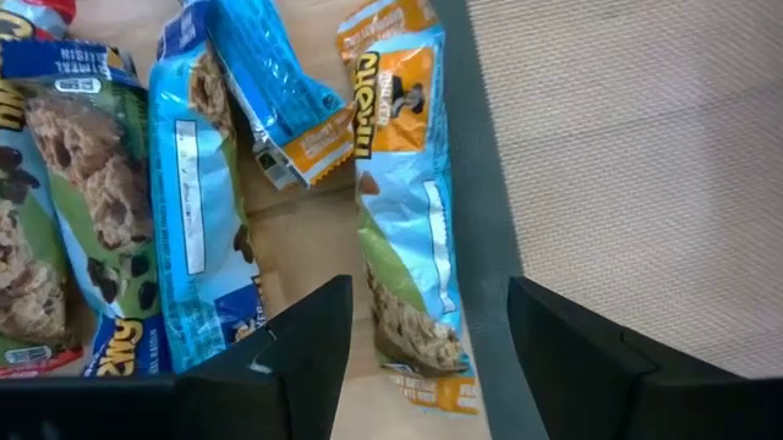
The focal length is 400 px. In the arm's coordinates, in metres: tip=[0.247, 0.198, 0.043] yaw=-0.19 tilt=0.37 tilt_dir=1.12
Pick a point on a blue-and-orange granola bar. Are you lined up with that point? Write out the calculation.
Blue-and-orange granola bar: pixel (410, 209)
Where the gripper would land: (423, 285)
Offset right in the image ≈ -0.004 m
Offset up in the image ≈ 0.024 m
Image right, in the arm's axes = (cos(yaw), sin(yaw)) = (cos(-0.19), sin(-0.19)) = (0.982, -0.189)
Image up, in the arm's axes = (-sin(yaw), cos(yaw)) = (0.189, 0.982)
Move = offset right * image right + offset up * image up = -0.004 * (0.982, -0.189) + 0.024 * (0.189, 0.982) = (0.001, 0.024) m
New position = tip + move = (0.247, 0.198) + (0.001, 0.024) = (0.248, 0.222) m
Length of the move = sqrt(0.001^2 + 0.024^2) = 0.024 m
Lined up (within 0.02 m)? 0.024 >= 0.02, so no
